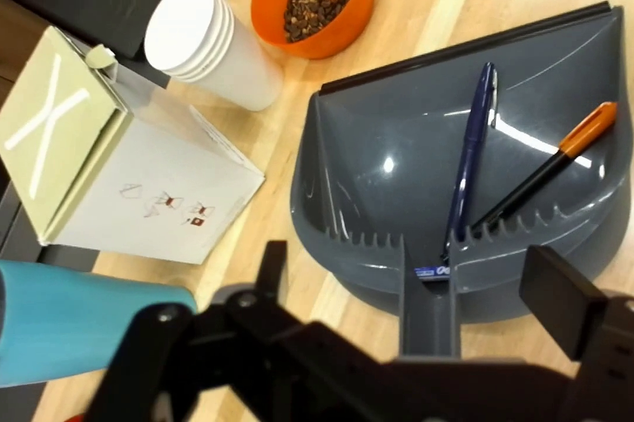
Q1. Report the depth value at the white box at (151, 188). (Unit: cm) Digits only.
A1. 33.4

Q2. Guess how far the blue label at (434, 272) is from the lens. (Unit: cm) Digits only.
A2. 29.5

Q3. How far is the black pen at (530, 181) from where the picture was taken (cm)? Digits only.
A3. 28.8

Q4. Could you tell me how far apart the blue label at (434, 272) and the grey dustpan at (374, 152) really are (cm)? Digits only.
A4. 11.6

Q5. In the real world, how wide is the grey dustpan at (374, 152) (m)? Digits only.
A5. 0.193

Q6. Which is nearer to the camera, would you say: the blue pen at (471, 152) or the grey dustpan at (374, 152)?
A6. blue pen

